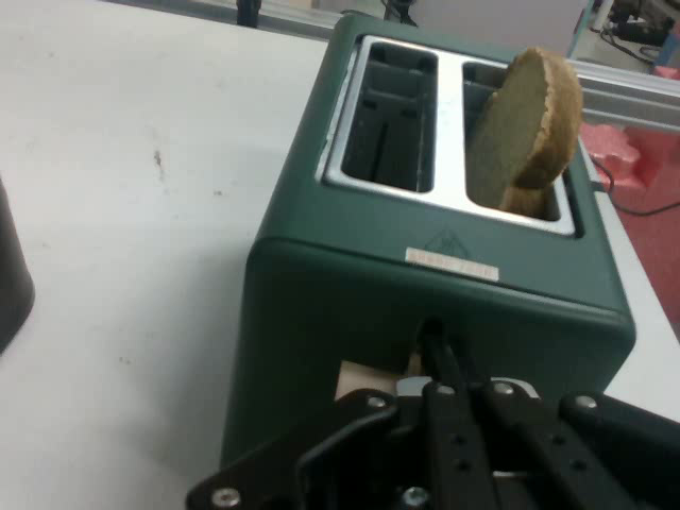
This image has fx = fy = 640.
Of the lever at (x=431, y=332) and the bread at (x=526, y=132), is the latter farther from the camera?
Yep
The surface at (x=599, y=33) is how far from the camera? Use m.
2.592 meters
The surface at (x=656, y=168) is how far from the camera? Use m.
1.066 meters
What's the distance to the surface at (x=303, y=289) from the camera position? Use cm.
20.5 centimeters
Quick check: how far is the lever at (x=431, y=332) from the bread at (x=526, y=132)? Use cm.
10.1 centimeters
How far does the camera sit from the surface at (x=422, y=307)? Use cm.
20.3 centimeters
